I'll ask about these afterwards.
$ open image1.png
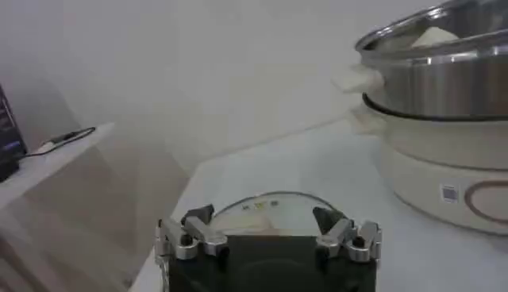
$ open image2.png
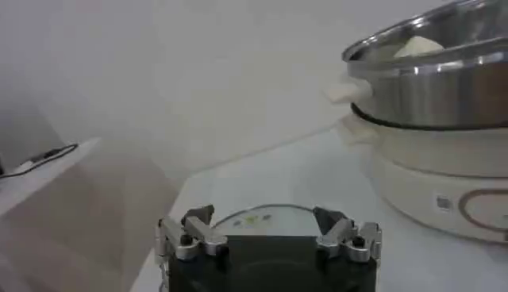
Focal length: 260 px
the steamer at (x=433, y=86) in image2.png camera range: 23.0 cm
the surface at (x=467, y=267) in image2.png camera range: 27.2 cm
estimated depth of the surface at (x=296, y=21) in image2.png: 59.1 cm
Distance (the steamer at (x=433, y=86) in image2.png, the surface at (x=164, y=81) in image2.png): 59.0 cm
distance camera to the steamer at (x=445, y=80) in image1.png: 23.3 cm
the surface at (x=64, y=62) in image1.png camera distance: 69.4 cm
